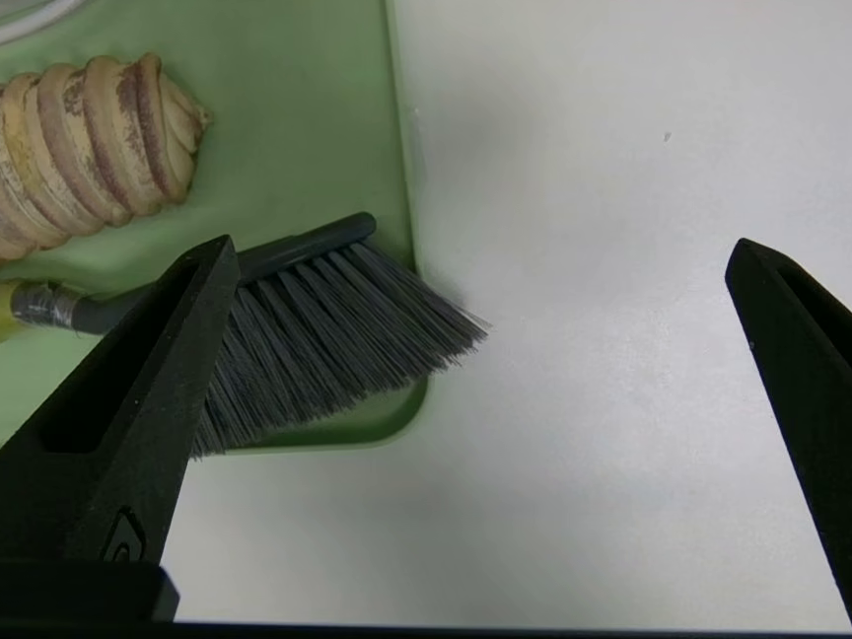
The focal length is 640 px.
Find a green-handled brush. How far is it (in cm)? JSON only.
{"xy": [342, 329], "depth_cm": 24.0}
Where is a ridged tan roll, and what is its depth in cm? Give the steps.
Pixel: (31, 162)
Edge pixels: (6, 84), (58, 244)
Size in the image = √((58 - 6)² + (244 - 84)²) = 168 px
Physical size ≈ 6.5 cm
Depth = focal length · physical size / size in the image = 640 · 6.5 / 168 = 24.8 cm
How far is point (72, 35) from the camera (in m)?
0.28
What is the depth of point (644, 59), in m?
0.25
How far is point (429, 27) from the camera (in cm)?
26.0
